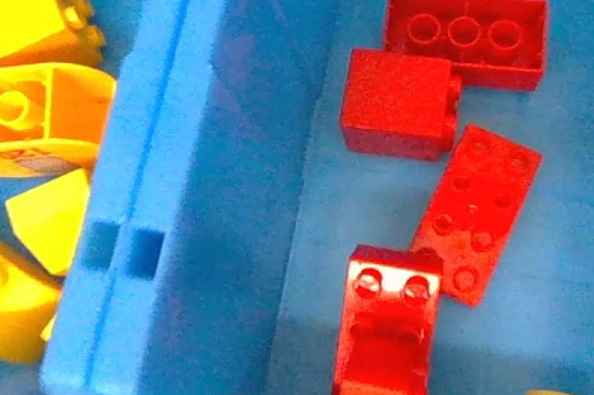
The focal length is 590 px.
Prompt: As seen in the frame, should the red plastic brick at (490, 35) be carried up or down to reach the red lego at (400, 102)?
Response: Down

Prompt: With respect to the red lego at (400, 102), is the red plastic brick at (490, 35) on the right or the left as seen in the photo?
Response: Right

Prompt: Would the red lego at (400, 102) turn out narrow enough for fingers spreading to 30 millimetres? (yes/no)
Response: No

